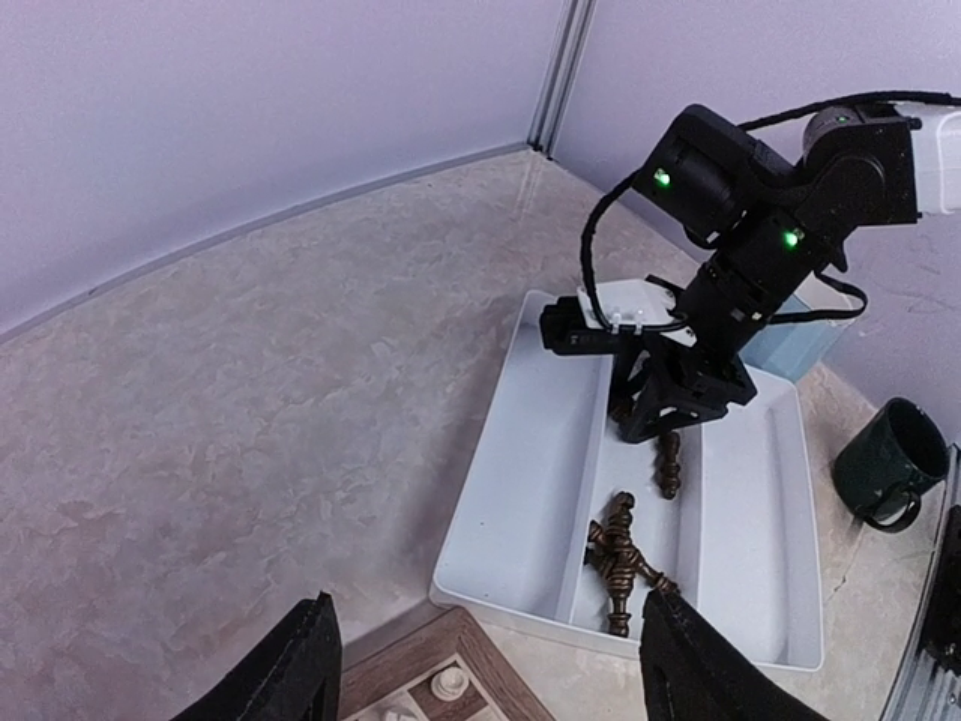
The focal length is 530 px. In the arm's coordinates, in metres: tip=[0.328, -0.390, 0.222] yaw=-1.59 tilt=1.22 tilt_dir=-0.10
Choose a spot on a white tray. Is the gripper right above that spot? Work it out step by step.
White tray: at (736, 539)
Spot straight below the gripper: (411, 715)
Gap right in the picture ≈ 0.234 m
Gap up in the picture ≈ 0.115 m
Picture right, in the arm's axes = (cos(yaw), sin(yaw)) = (cos(-1.59), sin(-1.59)) = (-0.019, -1.000)
Picture up, in the arm's axes = (-sin(yaw), cos(yaw)) = (1.000, -0.019)
Move = gap right × picture right + gap up × picture up = 0.234 × (-0.019, -1.000) + 0.115 × (1.000, -0.019) = (0.111, -0.236) m
New position = tip + move = (0.328, -0.390) + (0.111, -0.236) = (0.439, -0.626) m
Distance to move = √(0.111² + (-0.236)²) = 0.261 m
Lined up (within 0.02 m)? 0.261 ≥ 0.02, so no
